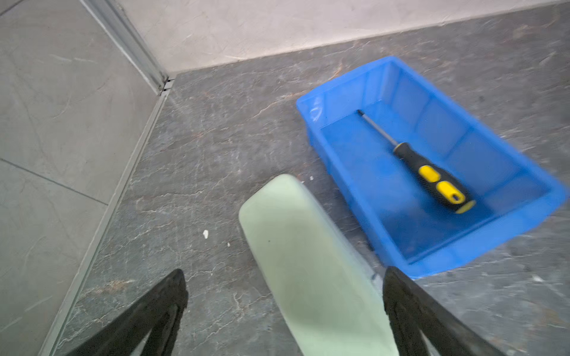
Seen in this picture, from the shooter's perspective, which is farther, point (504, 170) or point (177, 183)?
point (177, 183)

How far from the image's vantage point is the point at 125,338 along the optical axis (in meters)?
0.06

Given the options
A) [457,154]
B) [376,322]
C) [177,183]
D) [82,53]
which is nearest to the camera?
[376,322]

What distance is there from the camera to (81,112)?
1.085 feet

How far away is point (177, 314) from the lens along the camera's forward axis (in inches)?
3.51

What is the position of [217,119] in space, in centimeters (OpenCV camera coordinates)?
(-11.6, -8.7, 34.7)

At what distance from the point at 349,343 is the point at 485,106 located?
1.014ft

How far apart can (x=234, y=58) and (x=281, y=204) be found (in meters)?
0.38

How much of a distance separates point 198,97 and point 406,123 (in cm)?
36.2

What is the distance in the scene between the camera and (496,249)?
0.18 m

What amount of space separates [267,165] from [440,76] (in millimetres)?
284

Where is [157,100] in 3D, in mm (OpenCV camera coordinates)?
(-303, -160, 475)

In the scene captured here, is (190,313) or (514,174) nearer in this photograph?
(514,174)

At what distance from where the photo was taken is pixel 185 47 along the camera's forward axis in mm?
423

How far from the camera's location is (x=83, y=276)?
0.897 feet

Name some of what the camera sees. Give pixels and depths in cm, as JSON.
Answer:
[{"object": "bin", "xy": [432, 104], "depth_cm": 21.1}, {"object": "screwdriver", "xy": [432, 176], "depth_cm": 19.9}, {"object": "pale green case", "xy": [296, 246], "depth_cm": 17.5}]

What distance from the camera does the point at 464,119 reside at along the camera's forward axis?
0.605 ft

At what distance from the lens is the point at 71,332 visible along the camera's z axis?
0.23 metres
